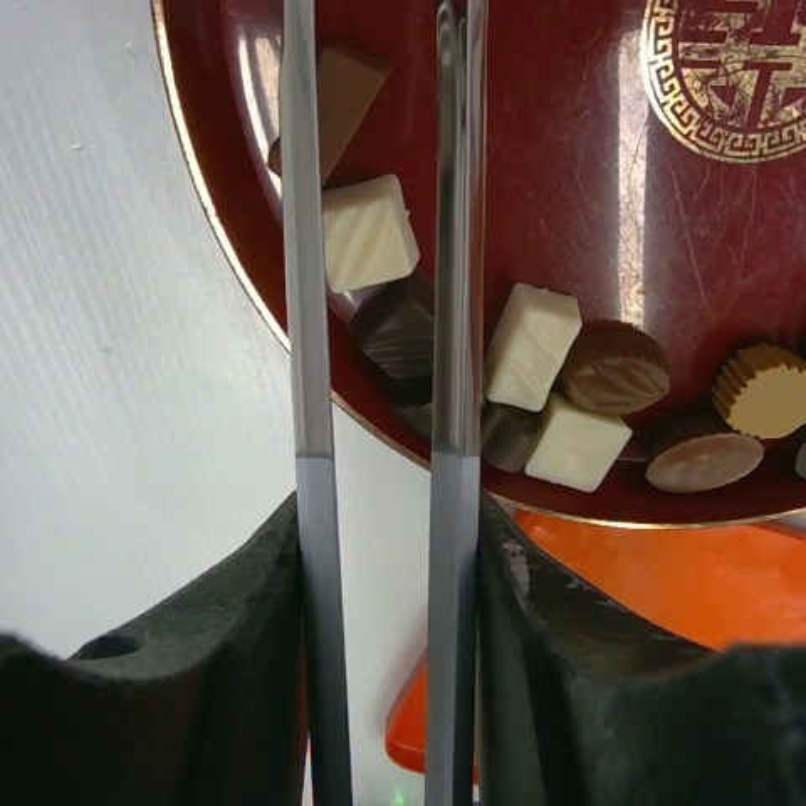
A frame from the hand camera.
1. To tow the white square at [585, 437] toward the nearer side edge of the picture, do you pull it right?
Yes.
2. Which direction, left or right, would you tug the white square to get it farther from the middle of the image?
Right.
